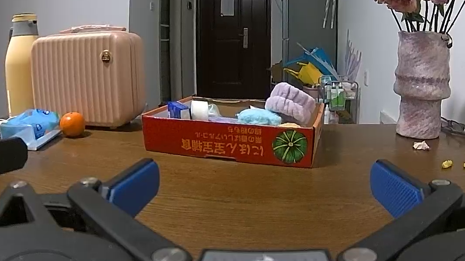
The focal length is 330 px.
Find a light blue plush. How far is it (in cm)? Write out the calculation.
Pixel: (254, 116)
Edge pixels: (237, 115), (281, 117)
Apparent size = sqrt((281 - 237)**2 + (117 - 115)**2) = 44 px
Physical size ~ 8.2 cm
Distance = focal length * physical size / apparent size = 330 * 8.2 / 44 = 61.5 cm
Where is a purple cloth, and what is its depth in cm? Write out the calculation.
Pixel: (290, 102)
Edge pixels: (271, 93), (313, 112)
Apparent size = sqrt((313 - 271)**2 + (112 - 93)**2) = 46 px
Physical size ~ 9.1 cm
Distance = focal length * physical size / apparent size = 330 * 9.1 / 46 = 65.3 cm
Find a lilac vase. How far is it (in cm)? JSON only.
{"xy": [421, 84], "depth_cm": 65.4}
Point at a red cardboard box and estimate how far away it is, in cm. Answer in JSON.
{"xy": [242, 143], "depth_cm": 55.3}
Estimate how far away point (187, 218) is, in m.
0.367
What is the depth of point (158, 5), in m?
3.627
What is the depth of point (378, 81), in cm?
179.9
